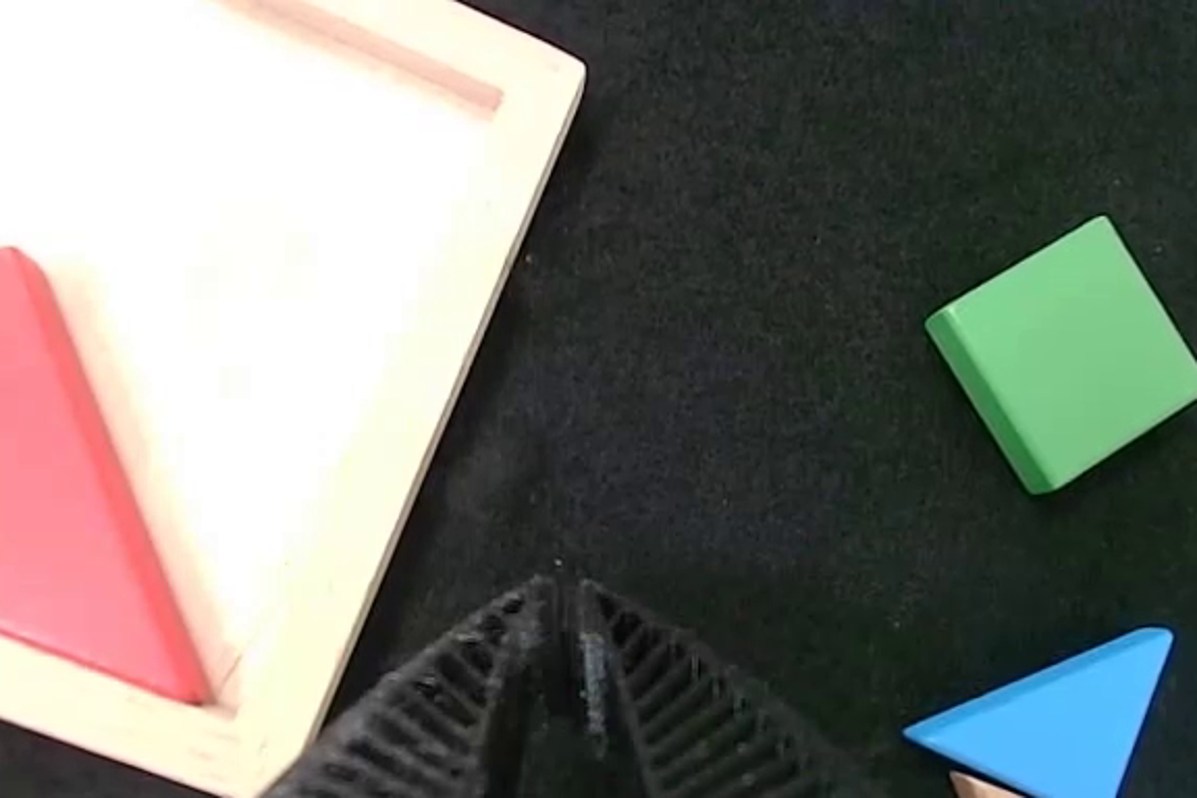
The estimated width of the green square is 4 cm.
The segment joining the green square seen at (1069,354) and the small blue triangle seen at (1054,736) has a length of 6 cm.
